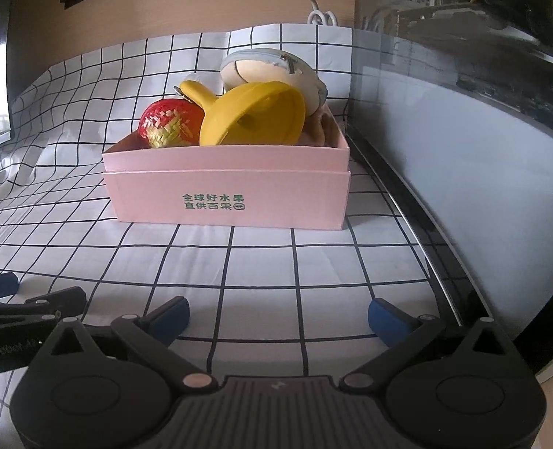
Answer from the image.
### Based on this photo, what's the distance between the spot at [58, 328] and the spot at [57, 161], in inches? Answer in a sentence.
The real-world distance between the spot at [58, 328] and the spot at [57, 161] is approximately 16.4 in.

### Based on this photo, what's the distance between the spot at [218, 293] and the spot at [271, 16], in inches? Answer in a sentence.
The real-world distance between the spot at [218, 293] and the spot at [271, 16] is approximately 14.7 in.

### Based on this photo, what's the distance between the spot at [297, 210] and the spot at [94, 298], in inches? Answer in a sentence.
The real-world distance between the spot at [297, 210] and the spot at [94, 298] is approximately 6.3 in.

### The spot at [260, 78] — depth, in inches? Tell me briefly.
The depth of the spot at [260, 78] is 7.7 in.

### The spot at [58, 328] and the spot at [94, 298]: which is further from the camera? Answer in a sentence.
Ranking the spot at [58, 328] and the spot at [94, 298] by depth, the farther comes out as the spot at [94, 298].

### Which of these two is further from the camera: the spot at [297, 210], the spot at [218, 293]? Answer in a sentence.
Looking at the spot at [297, 210] and the spot at [218, 293], the one further back is the spot at [297, 210].

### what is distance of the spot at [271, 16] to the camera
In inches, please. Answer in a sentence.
The z-distance from the camera to the spot at [271, 16] is 12.2 in.

